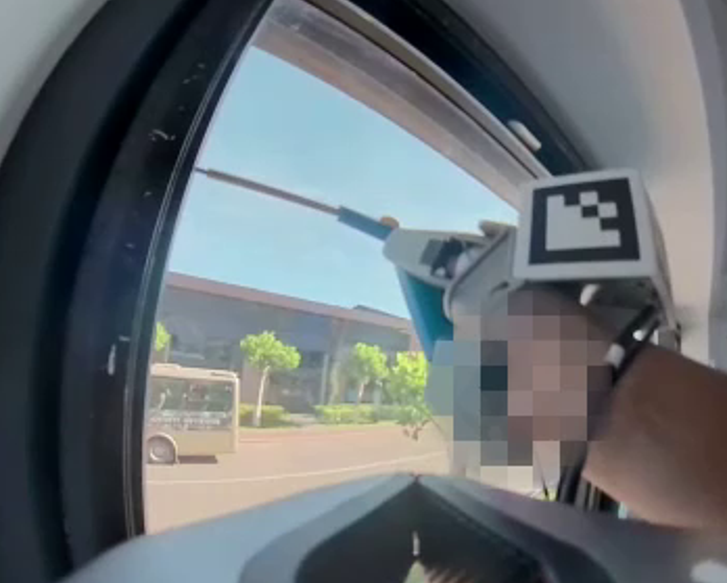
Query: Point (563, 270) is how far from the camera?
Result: about 4.9 inches
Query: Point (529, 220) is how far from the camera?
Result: about 5.7 inches
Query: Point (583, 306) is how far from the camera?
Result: about 5.0 inches
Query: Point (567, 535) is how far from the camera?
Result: about 2.0 inches
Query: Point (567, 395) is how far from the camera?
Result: about 4.4 inches
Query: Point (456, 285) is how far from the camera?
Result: about 6.9 inches
